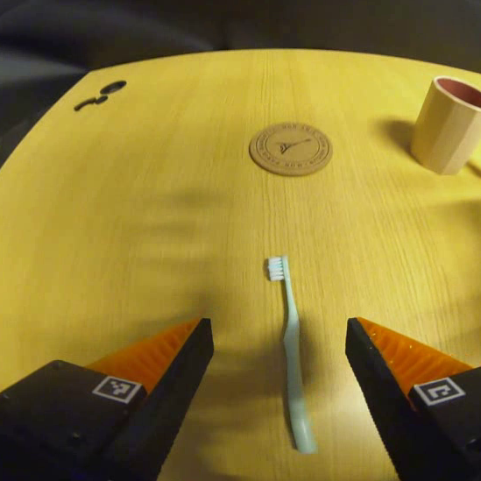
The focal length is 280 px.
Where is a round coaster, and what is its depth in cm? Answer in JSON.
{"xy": [293, 152], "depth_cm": 31.4}
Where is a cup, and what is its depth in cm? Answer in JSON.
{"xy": [456, 118], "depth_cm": 22.1}
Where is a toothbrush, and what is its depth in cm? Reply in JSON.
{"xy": [277, 263], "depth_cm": 21.8}
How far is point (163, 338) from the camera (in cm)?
11.6
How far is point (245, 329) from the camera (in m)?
0.192
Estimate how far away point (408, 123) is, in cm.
35.8
